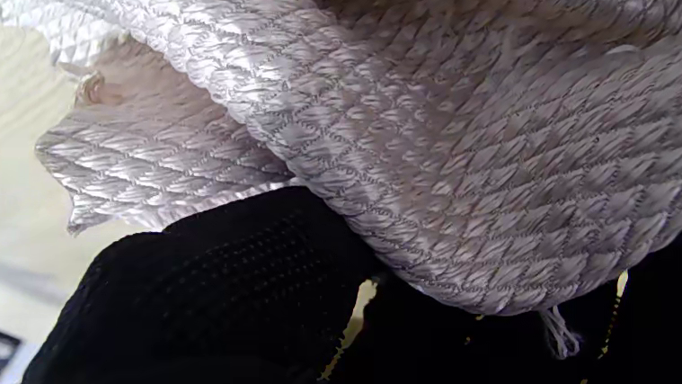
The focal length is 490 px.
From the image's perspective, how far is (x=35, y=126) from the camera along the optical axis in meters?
0.172

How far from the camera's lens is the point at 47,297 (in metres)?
0.443

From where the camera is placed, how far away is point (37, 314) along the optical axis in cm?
54.5

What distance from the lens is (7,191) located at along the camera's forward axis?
240 millimetres

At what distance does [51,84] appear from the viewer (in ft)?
0.475
